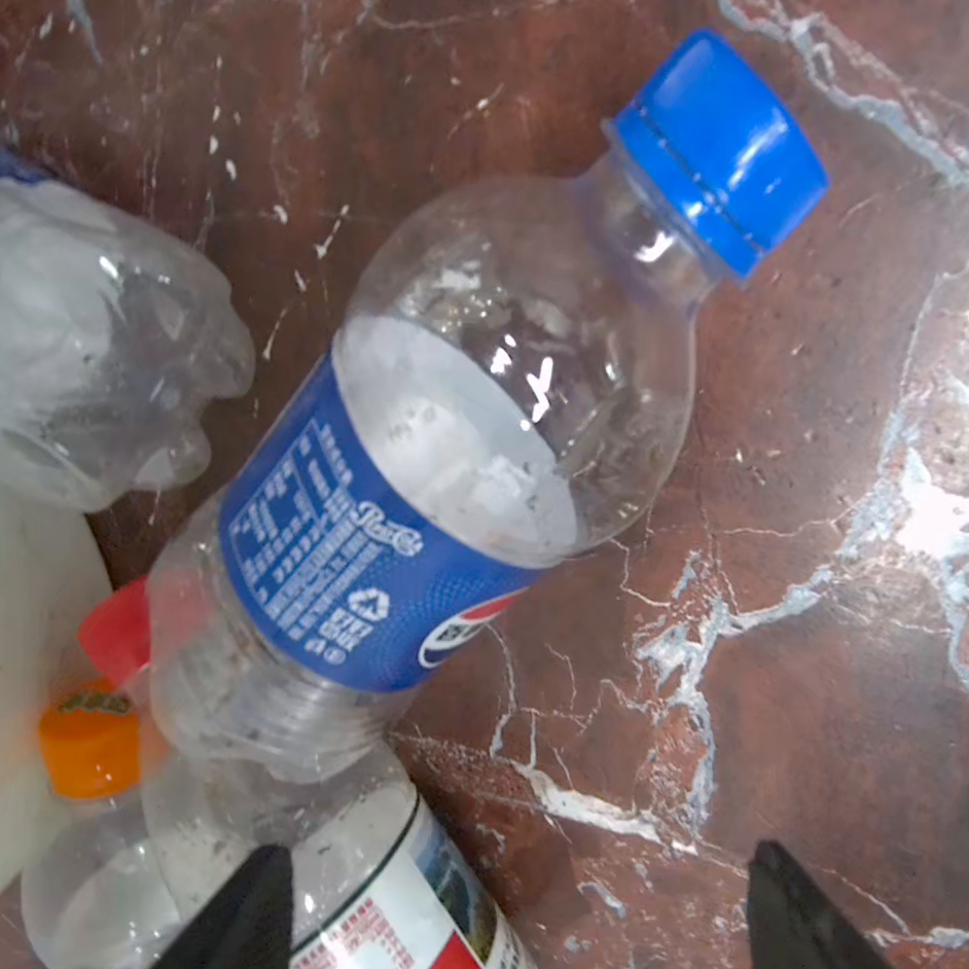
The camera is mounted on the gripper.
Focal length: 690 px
Input: Point to a blue-capped Pepsi bottle, then give the depth in meters.
Output: <443, 474>, 0.108 m
Input: Locate a red-and-white-labelled bottle and estimate the distance from the camera (meters).
Output: <423, 968>, 0.166 m
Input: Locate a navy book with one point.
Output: The camera can't see the navy book from here.
